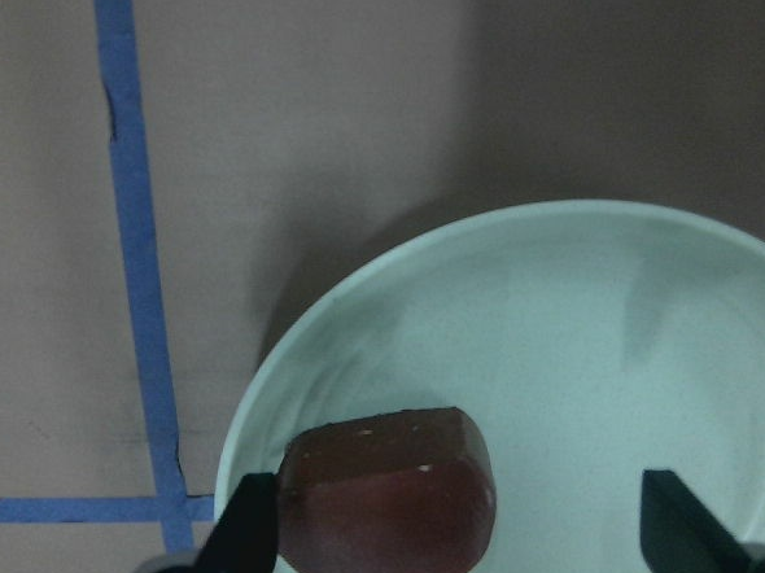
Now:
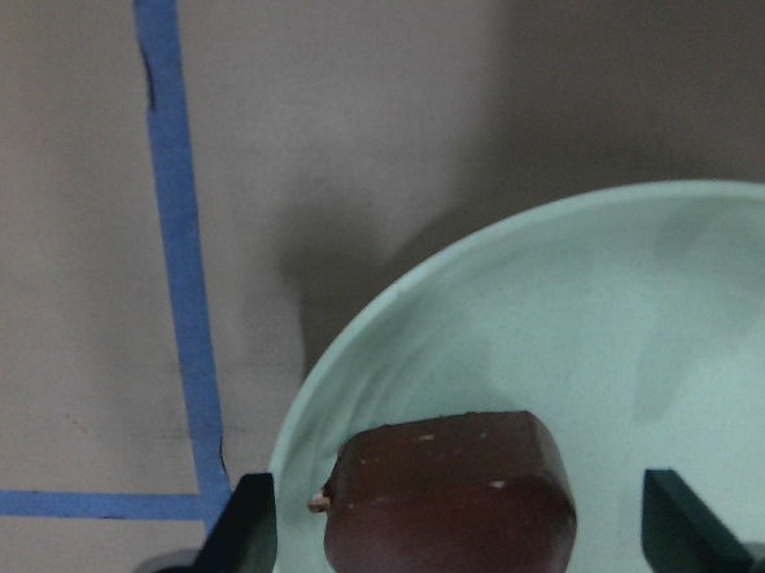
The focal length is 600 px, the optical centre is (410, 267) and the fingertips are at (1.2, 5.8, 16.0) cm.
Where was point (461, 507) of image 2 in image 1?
[392, 490]
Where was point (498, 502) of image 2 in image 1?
[425, 484]
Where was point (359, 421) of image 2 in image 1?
[305, 421]
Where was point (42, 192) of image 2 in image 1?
[10, 213]
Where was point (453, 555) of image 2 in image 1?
[386, 533]
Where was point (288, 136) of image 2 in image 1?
[237, 163]
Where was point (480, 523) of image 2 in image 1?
[409, 503]
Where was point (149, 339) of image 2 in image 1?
[110, 348]
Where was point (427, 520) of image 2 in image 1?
[362, 503]
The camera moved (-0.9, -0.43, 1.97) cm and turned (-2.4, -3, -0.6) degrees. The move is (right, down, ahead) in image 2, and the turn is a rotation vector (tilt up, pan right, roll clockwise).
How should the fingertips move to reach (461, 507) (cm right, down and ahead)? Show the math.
Match in image 1: (392, 490)
Lens distortion: small
Without the rotation = (392, 490) rotated by (2.4, 3, 0.6) degrees = (421, 462)
Disparity in y = 462 - 507 = -45 px
Pixels from centre = 462 - 267 = 195 px
Depth = (focal length * move down - pixels from centre * move ahead) / disparity = (600 * (-0.43) - 195 * 1.97) / (-45) = (-258 - 384.15) / (-45) = -642.15 / (-45) = 14.3 cm
Right of the camera = (x - centre x) * depth / focal length = (461 - 410) * 14.3 / 600 = 1.2 cm
Down from the camera = (y - centre y) * depth / focal length = (507 - 267) * 14.3 / 600 = 5.7 cm
Offset = (right, down, depth) - fingertips = (1.2, 5.7, 14.3) - (1.2, 5.8, 16.0) = (0.0, -0.1, -1.7) cm
Between the fingers? yes
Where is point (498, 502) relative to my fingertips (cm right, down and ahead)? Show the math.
Match in image 1: (425, 484)
Lens distortion: small
Without the rotation = (425, 484) rotated by (2.4, 3, 0.6) degrees = (454, 457)
Disparity in y = 457 - 502 = -45 px
Pixels from centre = 457 - 267 = 190 px
Depth = (focal length * move down - pixels from centre * move ahead) / disparity = (600 * (-0.43) - 190 * 1.97) / (-45) = (-258 - 374.3) / (-45) = -632.3 / (-45) = 14.1 cm
Right of the camera = (x - centre x) * depth / focal length = (498 - 410) * 14.1 / 600 = 2.1 cm
Down from the camera = (y - centre y) * depth / focal length = (502 - 267) * 14.1 / 600 = 5.5 cm
Offset = (right, down, depth) - fingertips = (2.1, 5.5, 14.1) - (1.2, 5.8, 16.0) = (0.9, -0.3, -1.9) cm
Between the fingers? yes
